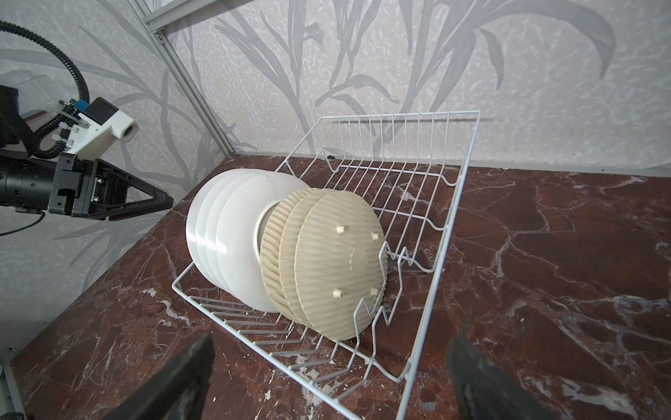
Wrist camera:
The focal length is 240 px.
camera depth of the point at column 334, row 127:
633 mm
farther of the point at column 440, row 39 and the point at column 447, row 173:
The point at column 447, row 173
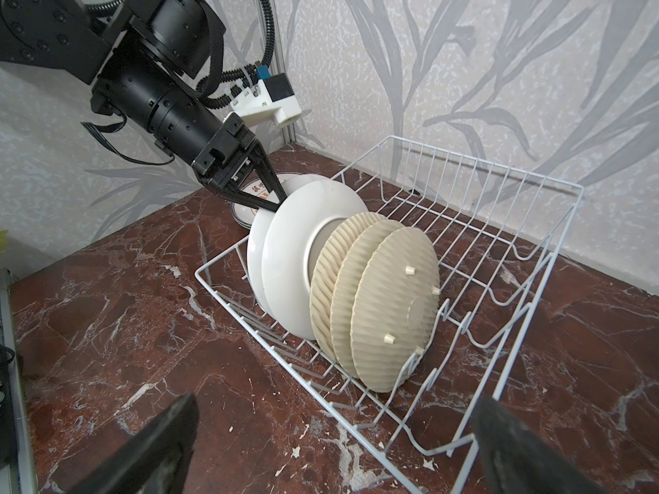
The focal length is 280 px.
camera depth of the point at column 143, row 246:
582 mm
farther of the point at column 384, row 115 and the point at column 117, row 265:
The point at column 384, row 115
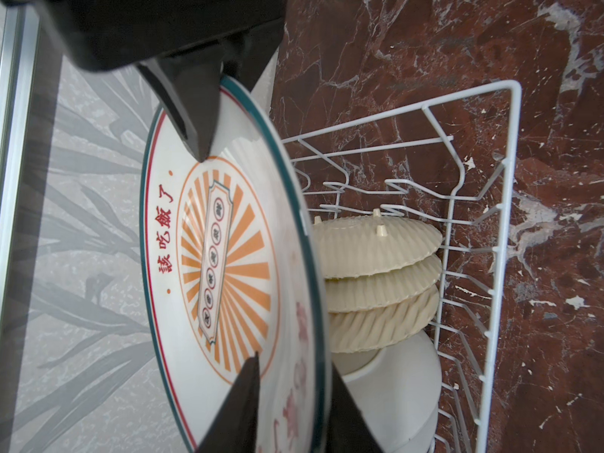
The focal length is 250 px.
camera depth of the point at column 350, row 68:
412 mm
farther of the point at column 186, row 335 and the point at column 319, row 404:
The point at column 186, row 335
